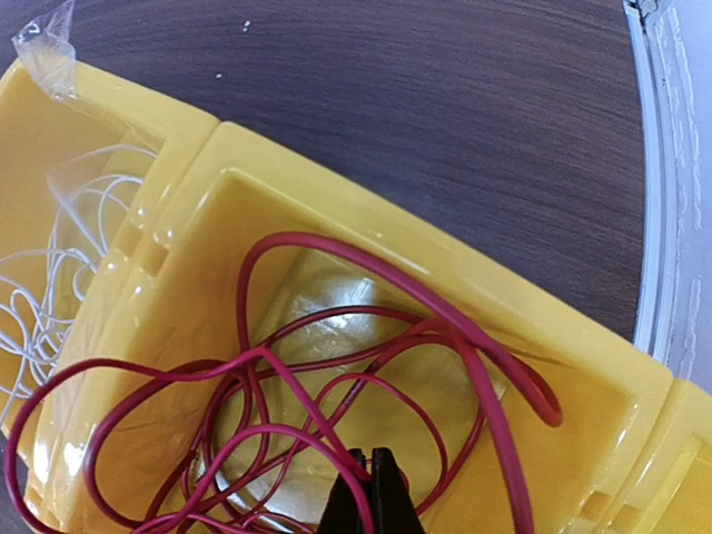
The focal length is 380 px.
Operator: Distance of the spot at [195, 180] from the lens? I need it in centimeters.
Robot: It's 7.5 centimeters away.
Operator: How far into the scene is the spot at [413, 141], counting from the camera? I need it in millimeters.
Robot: It's about 154 millimeters away.
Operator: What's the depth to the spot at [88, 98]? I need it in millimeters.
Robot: The spot at [88, 98] sits about 82 millimeters away.
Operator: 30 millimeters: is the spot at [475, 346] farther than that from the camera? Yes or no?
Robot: Yes.
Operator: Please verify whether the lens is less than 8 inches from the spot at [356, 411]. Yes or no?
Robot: Yes.
